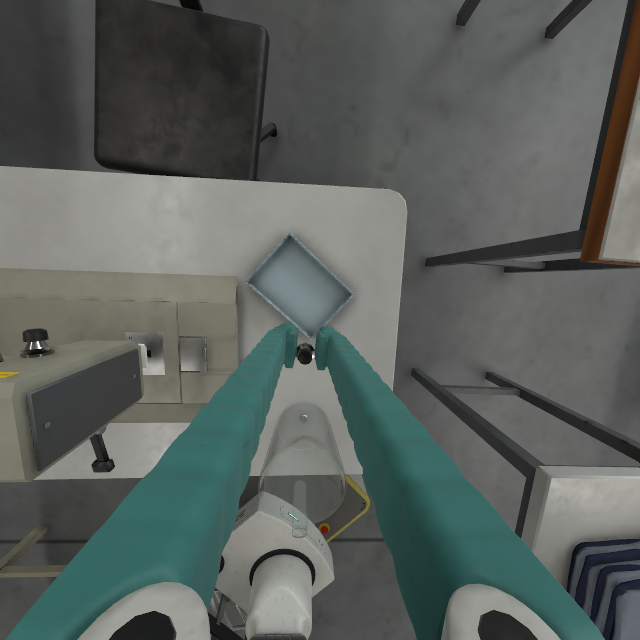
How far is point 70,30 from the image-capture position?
98.6 centimetres

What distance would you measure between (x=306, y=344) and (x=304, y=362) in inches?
1.08

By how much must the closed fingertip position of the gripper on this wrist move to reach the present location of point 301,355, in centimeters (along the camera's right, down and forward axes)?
(-0.6, 1.2, -0.2)

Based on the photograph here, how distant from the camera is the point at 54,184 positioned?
1.293 feet

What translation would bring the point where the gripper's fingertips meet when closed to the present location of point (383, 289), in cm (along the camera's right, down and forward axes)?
(13.0, -8.5, 15.1)

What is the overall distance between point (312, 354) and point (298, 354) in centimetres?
2.5

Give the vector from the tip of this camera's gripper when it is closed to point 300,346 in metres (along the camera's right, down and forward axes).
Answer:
(-0.008, 0.003, 0.018)

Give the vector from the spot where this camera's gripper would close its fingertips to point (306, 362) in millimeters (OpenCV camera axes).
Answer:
(0, 21, -1)

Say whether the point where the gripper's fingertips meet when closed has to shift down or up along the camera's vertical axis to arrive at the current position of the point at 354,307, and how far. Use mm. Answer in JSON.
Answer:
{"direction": "up", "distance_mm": 52}

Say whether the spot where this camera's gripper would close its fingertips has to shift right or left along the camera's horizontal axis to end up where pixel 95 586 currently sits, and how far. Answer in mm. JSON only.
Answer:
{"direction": "left", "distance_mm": 22}

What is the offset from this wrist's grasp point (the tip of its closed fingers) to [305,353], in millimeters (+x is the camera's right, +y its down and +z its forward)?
(-1, 10, -2)

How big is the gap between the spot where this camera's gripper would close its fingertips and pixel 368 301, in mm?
195

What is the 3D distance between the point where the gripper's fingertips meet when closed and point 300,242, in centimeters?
19.4

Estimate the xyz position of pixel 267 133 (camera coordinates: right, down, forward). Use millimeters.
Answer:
(-212, -755, 1022)

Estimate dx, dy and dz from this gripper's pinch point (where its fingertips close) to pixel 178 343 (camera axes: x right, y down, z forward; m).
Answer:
(-0.224, 0.010, 0.128)

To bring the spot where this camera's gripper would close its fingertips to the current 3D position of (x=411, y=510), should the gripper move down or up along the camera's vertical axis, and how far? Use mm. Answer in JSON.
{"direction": "down", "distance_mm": 22}

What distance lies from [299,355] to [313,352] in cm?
2.7

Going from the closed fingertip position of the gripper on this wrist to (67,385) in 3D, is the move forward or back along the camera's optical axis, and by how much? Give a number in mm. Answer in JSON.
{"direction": "back", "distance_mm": 63}

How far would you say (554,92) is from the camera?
1.131 metres

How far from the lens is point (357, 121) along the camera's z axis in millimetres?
1099
